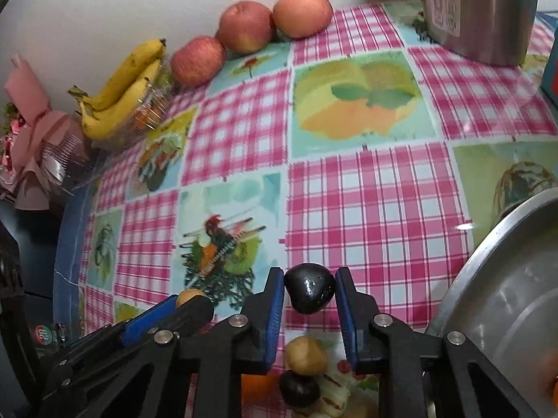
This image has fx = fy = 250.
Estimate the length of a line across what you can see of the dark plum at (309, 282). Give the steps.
Real span: about 2.6 cm
Endpoints: (302, 263), (320, 310)
Span in the image = sqrt((320 - 302)^2 + (310 - 263)^2) = 50 px
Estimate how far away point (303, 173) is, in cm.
18.5
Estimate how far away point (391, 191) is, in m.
0.157
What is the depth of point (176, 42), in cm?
28.4
